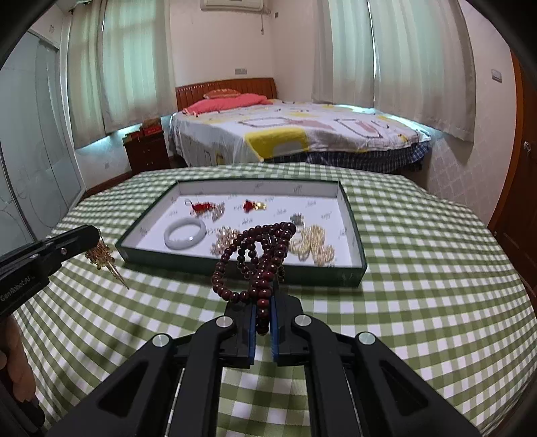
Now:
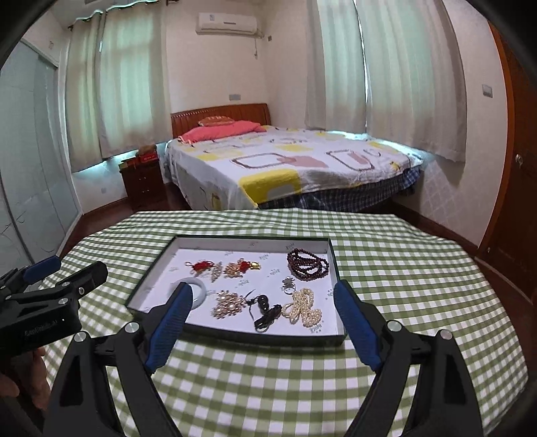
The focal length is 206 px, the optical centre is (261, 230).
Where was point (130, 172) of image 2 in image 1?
[134, 145]
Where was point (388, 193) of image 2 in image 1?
[396, 164]
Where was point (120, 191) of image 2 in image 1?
[123, 165]
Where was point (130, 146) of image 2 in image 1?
[133, 120]
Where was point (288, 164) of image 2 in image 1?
[295, 124]
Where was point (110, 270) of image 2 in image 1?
[106, 222]
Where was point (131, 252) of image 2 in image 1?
[130, 204]
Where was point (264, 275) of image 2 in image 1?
[269, 215]
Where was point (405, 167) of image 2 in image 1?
[413, 141]
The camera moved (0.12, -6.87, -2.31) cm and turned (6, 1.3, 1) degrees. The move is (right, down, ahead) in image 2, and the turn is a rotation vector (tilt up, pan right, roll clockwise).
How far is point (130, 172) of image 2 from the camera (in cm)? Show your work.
Match in image 1: (134, 145)
Lens distortion: too large to triangulate
Estimated depth ≈ 177.5 cm
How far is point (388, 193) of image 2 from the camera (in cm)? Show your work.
Match in image 1: (396, 164)
Lens distortion: too large to triangulate
Estimated depth ≈ 105.3 cm
